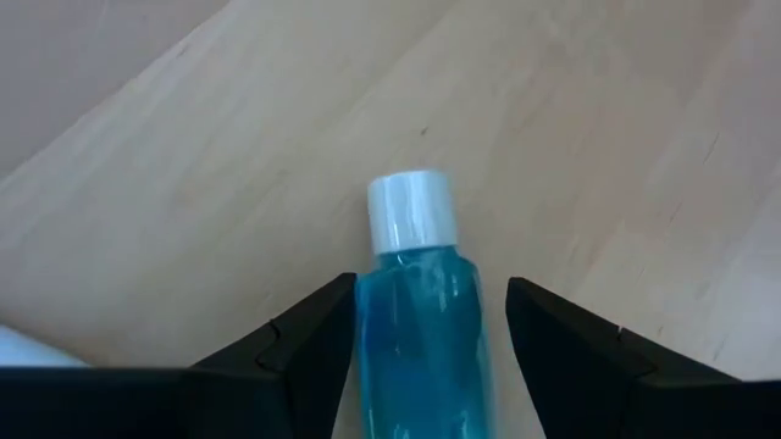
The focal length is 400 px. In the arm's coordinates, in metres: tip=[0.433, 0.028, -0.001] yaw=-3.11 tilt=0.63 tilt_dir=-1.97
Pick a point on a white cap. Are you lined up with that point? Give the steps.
White cap: pixel (410, 210)
Spot straight below the gripper: (430, 292)
Error right in the image ≈ -0.010 m
Error up in the image ≈ 0.019 m
Image right, in the arm's axes = (cos(yaw), sin(yaw)) = (cos(-3.11), sin(-3.11)) = (-1.000, -0.032)
Image up, in the arm's axes = (-sin(yaw), cos(yaw)) = (0.032, -1.000)
Move = error right * image right + error up * image up = -0.010 * (-1.000, -0.032) + 0.019 * (0.032, -1.000) = (0.011, -0.019) m
Target = tip + move = (0.433, 0.028) + (0.011, -0.019) = (0.444, 0.009) m
Distance to move = sqrt(0.011^2 + (-0.019)^2) = 0.022 m
Lined up (within 0.02 m)? 0.022 >= 0.02, so no
